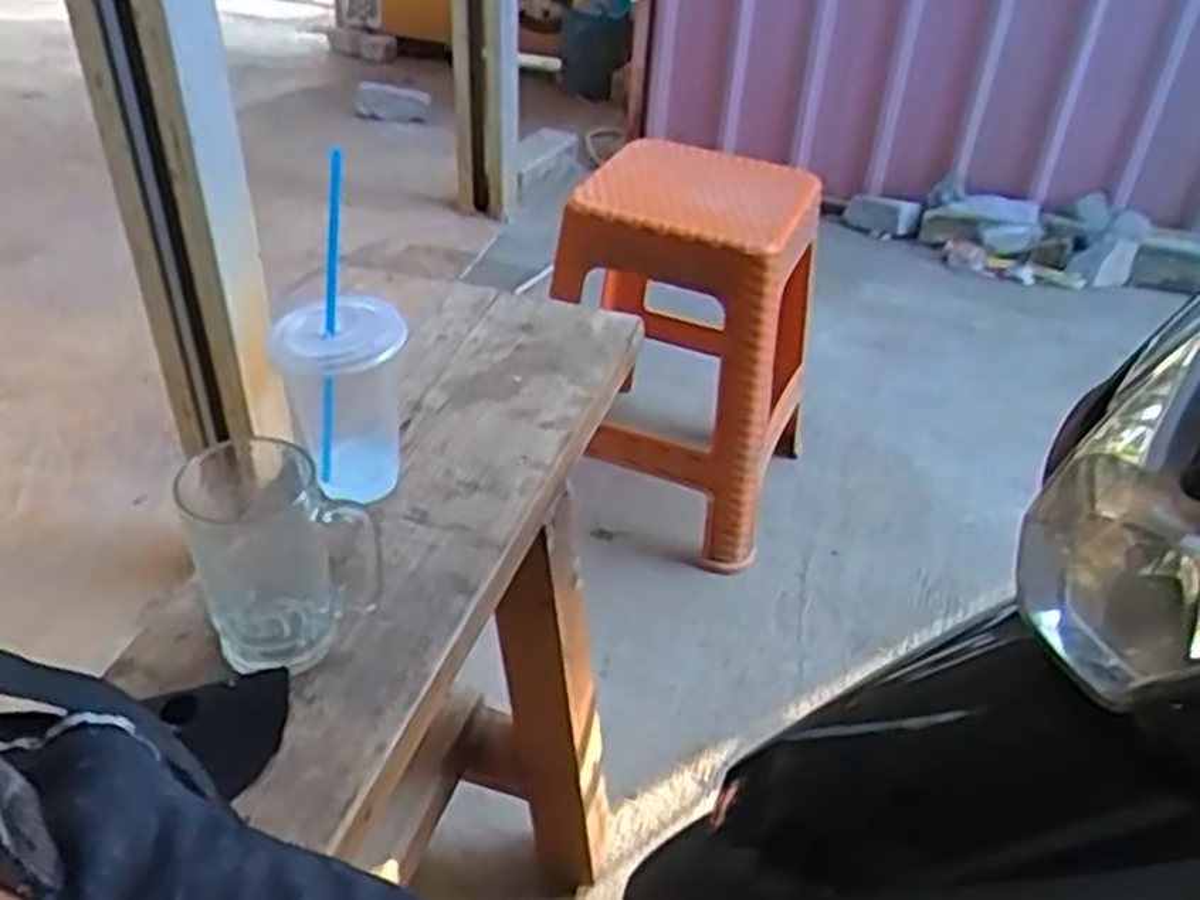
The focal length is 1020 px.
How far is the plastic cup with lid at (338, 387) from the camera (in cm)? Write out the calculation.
Edges: (343, 294), (331, 499)
Real size ≈ 14.4 cm
Size in the image = √((343 - 331)² + (499 - 294)²) = 205 px
Distance = focal length · real size / size in the image = 1020 · 14.4 / 205 = 71.6 cm
